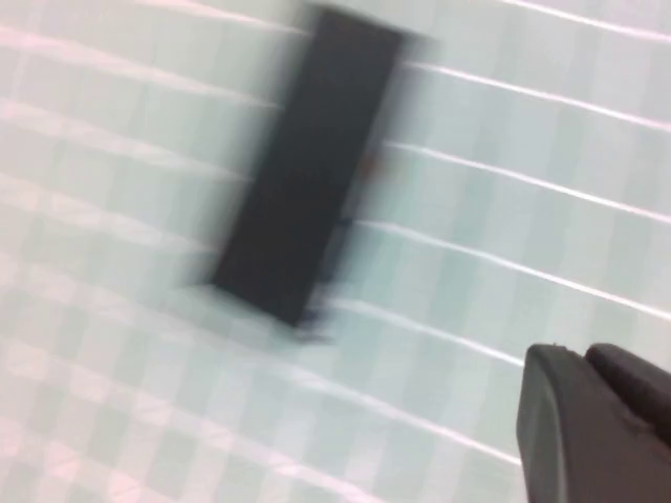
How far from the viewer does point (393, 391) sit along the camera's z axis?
1.107ft

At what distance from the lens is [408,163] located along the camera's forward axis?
1.150ft

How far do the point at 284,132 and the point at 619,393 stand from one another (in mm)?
249

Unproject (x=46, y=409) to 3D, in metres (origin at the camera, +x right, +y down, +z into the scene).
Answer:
(-0.168, 0.088, 0.376)

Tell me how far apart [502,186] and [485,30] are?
8.8 centimetres

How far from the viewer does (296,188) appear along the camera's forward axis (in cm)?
31.5

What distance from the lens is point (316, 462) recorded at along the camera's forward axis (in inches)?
13.44

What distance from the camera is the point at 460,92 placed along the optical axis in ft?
1.15

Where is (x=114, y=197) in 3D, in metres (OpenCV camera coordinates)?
(-0.131, -0.038, 0.383)

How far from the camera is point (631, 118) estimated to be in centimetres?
33.2

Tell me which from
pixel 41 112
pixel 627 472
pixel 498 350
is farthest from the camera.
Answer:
pixel 41 112

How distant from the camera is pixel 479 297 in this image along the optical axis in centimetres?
33.5

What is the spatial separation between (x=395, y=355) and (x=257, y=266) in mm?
90

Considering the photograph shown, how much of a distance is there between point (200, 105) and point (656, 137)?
252mm

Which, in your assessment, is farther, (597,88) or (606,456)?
(597,88)

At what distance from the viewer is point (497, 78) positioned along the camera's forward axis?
34.8 cm

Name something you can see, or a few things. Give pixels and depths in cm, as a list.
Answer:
- case (304, 168): 31.6 cm
